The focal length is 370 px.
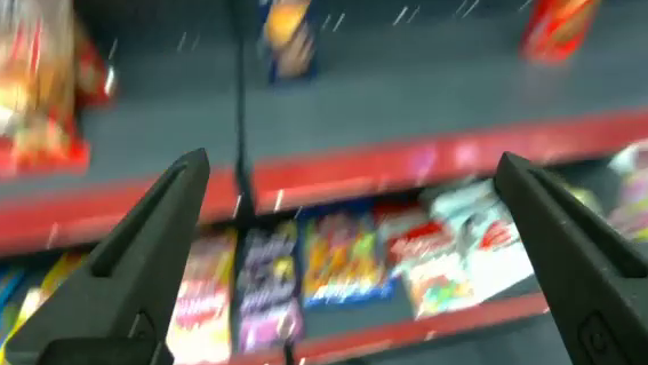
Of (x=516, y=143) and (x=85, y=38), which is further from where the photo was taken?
(x=85, y=38)

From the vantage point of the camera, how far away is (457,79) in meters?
0.46

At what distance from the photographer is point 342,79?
0.47 meters

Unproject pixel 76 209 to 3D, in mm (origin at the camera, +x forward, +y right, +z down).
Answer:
(347, -229, 25)

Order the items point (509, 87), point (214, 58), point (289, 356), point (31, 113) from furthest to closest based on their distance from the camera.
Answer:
1. point (289, 356)
2. point (214, 58)
3. point (509, 87)
4. point (31, 113)

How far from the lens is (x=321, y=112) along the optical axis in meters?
0.42

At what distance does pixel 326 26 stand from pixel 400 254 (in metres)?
0.43

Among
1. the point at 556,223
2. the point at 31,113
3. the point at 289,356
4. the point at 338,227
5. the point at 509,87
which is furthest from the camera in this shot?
the point at 338,227

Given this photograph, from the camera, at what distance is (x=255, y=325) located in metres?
0.65

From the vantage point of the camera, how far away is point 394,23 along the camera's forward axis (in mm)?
598

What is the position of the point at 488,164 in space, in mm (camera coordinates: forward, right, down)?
(388, 173, -19)

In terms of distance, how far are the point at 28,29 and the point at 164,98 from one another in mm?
141

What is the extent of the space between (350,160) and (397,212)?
1.576 ft

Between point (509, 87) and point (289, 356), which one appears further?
point (289, 356)

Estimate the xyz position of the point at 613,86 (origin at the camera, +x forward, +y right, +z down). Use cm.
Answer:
(43.3, 34.1, -11.3)

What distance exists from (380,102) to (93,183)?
306mm

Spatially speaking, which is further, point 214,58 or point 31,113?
point 214,58

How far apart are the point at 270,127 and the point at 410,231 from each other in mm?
455

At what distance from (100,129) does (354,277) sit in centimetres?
47.6

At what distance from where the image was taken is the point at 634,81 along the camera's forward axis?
0.44 meters

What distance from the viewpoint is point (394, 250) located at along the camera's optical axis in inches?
28.80

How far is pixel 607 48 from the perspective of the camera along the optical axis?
507 mm

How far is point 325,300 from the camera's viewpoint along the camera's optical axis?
0.68 m
